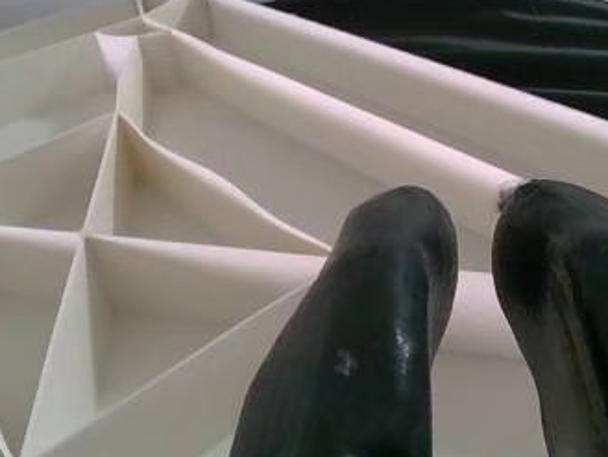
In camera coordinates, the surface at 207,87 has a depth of 39 centimeters.
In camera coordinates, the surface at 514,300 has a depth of 9 centimeters.
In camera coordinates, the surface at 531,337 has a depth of 8 centimeters.
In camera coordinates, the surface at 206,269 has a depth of 25 centimeters.
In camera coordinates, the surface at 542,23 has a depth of 44 centimeters.
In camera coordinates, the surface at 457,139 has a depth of 32 centimeters.
